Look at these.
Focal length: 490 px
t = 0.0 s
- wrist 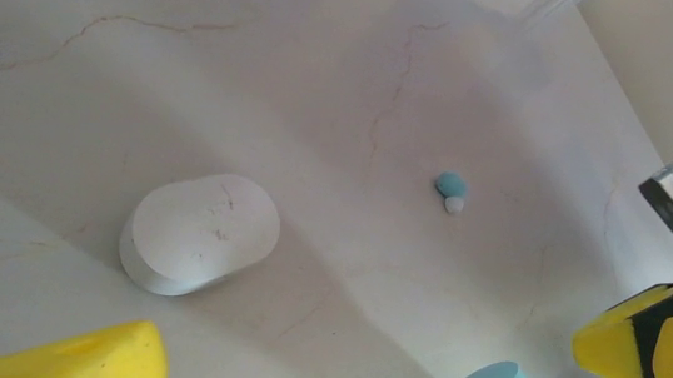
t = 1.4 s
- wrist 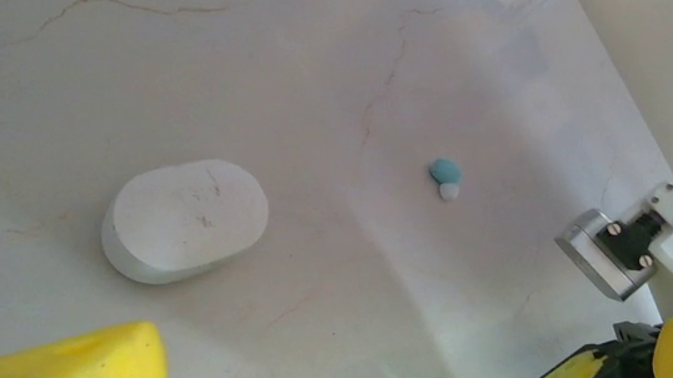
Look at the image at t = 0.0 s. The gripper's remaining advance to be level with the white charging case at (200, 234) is 8.1 cm.
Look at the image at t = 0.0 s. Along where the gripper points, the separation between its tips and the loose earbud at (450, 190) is 21.5 cm.
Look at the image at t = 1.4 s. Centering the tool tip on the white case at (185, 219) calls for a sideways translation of 7.9 cm to the left.
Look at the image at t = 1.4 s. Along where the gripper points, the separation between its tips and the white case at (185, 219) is 7.9 cm.
